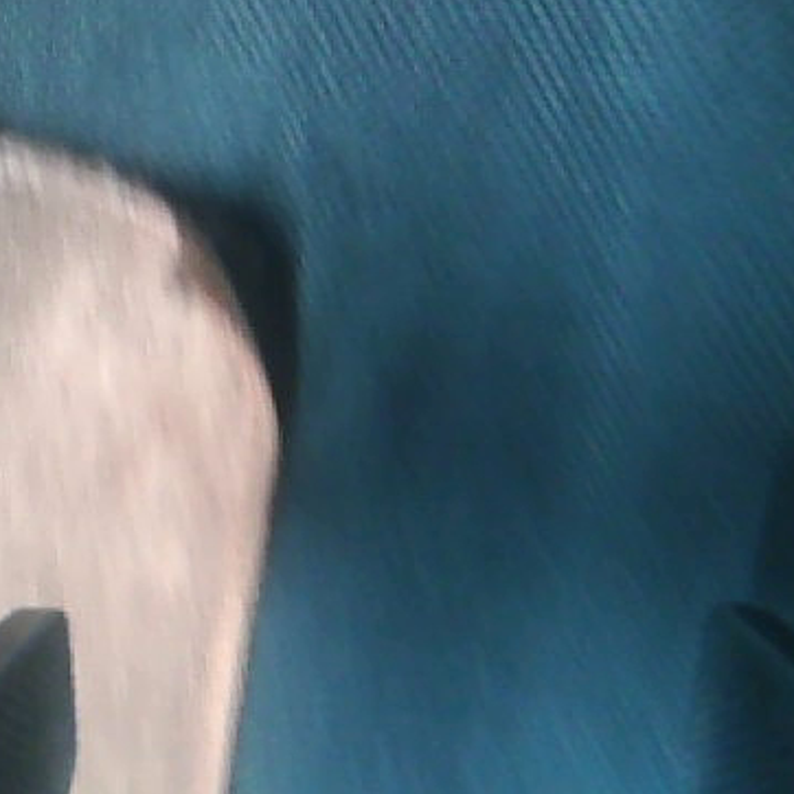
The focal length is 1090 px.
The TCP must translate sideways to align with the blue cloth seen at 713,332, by 4.1 cm right.
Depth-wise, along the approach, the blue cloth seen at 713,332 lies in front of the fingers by 2.7 cm.
